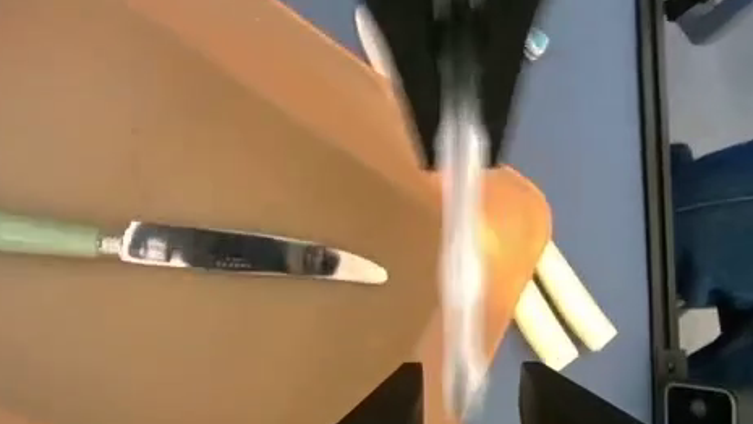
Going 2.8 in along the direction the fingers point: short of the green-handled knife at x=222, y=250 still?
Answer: Yes.
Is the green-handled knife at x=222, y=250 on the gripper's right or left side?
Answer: Left.
